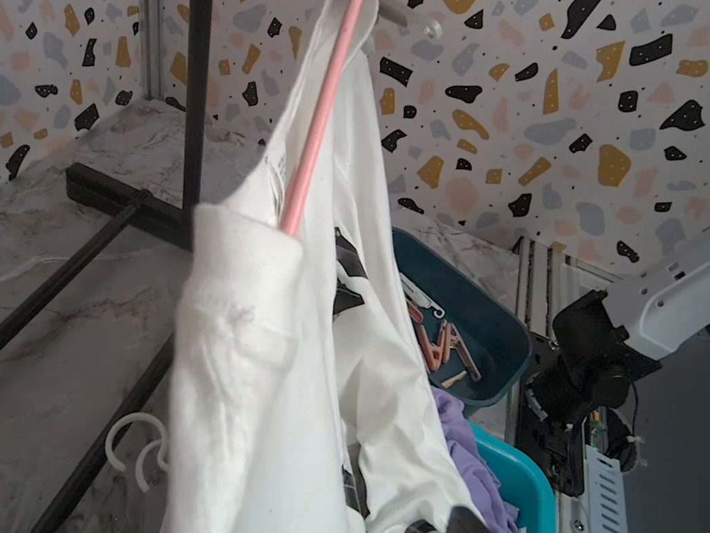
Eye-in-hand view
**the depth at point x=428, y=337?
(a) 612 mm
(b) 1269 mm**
(a)

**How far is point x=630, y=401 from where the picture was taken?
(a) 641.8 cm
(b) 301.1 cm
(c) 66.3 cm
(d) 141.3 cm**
(c)

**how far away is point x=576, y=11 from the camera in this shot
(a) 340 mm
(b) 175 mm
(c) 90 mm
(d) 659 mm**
(d)

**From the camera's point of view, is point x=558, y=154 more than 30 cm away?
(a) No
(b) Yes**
(b)

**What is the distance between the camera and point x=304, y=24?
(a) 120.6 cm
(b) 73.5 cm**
(b)

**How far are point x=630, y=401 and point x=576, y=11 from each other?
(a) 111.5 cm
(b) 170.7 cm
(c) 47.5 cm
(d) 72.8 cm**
(c)

